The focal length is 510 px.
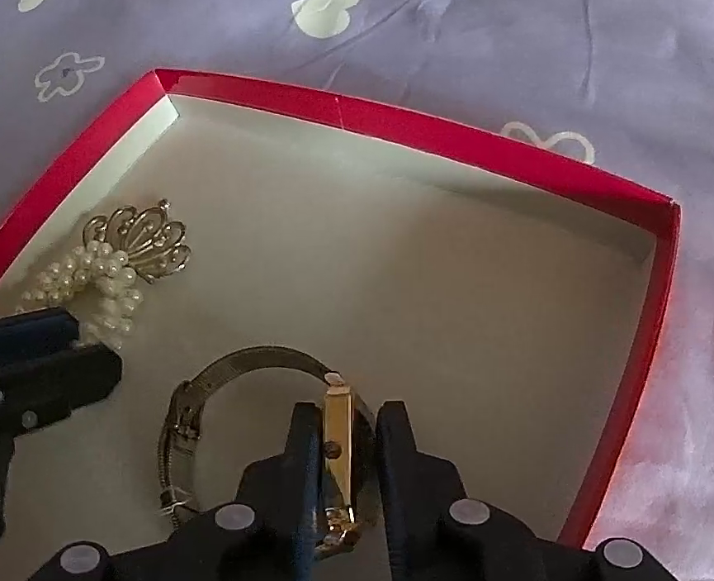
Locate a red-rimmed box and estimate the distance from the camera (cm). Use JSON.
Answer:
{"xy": [653, 316], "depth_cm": 10.6}

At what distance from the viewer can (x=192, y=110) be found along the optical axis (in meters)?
0.199

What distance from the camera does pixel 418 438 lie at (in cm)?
12.4

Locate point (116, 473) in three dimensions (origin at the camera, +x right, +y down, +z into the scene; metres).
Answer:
(-0.070, 0.054, 0.131)

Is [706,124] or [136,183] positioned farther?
[136,183]

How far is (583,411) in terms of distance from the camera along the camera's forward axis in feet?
0.381

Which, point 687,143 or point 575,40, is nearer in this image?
point 687,143

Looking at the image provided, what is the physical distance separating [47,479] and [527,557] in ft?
0.461

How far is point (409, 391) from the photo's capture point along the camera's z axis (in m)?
0.131

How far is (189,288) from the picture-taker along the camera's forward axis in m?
0.159

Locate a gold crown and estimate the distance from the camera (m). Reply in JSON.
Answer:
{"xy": [120, 262], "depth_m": 0.163}

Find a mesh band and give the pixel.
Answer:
[187,416]

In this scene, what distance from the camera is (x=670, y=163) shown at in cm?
14.9

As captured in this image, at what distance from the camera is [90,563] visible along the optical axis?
0.206ft

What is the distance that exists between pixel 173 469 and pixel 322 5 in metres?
0.221

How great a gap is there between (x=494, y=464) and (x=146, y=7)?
289 millimetres

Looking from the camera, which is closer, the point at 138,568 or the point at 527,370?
the point at 138,568

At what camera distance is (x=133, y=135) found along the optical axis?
0.649 ft

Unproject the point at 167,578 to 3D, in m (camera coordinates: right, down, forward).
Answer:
(-0.027, 0.042, 0.061)

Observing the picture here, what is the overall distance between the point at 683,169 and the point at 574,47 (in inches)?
2.70
